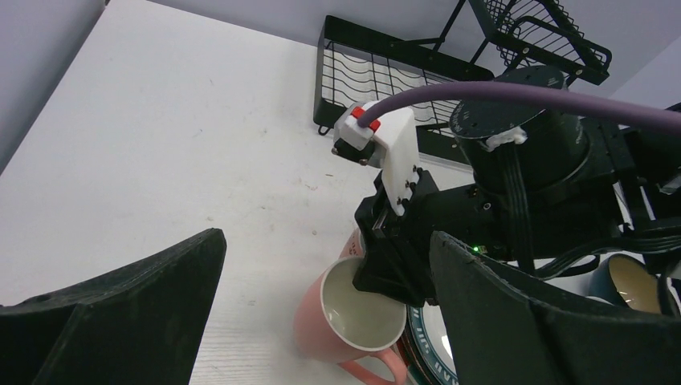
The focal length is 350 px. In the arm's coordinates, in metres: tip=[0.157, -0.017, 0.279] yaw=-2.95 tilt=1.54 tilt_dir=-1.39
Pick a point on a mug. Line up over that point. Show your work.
Mug: pixel (348, 321)
Spot straight below the gripper: (248, 365)
Error right in the image ≈ 0.078 m
Error up in the image ≈ 0.029 m
Image right, in the arm's axes = (cos(yaw), sin(yaw)) = (cos(-2.95), sin(-2.95)) = (-0.982, -0.190)
Image up, in the arm's axes = (-sin(yaw), cos(yaw)) = (0.190, -0.982)
Move = error right × image right + error up × image up = 0.078 × (-0.982, -0.190) + 0.029 × (0.190, -0.982) = (-0.071, -0.043) m
New position = tip + move = (0.157, -0.017) + (-0.071, -0.043) = (0.086, -0.060) m
Length of the move = √((-0.071)² + (-0.043)²) = 0.083 m
Lined up already (within 0.02 m)? 0.083 ≥ 0.02, so no
